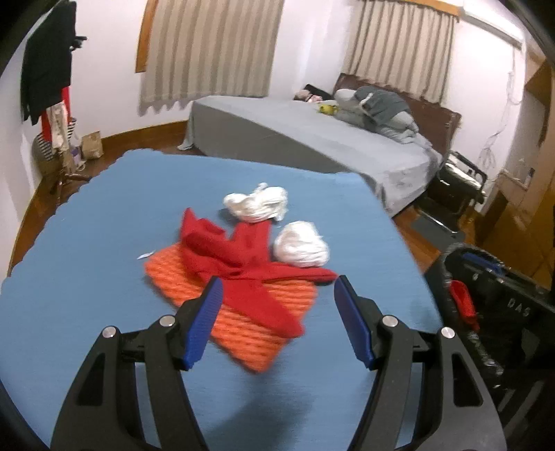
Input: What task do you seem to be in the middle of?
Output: Probably sorting or folding cloths
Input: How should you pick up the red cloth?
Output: Pinch one edge and lift gently
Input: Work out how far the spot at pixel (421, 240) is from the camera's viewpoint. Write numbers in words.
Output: One hundred twenty-five centimetres
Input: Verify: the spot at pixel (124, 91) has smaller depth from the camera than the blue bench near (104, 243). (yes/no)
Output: No
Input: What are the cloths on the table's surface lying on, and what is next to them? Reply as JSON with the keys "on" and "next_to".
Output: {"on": "blue table", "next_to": "two crumpled white items"}
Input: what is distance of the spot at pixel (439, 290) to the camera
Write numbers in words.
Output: Twenty-two centimetres
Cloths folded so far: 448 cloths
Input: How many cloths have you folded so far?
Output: You have folded 448 cloths so far.
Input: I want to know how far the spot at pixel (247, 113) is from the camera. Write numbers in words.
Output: One hundred fifteen centimetres
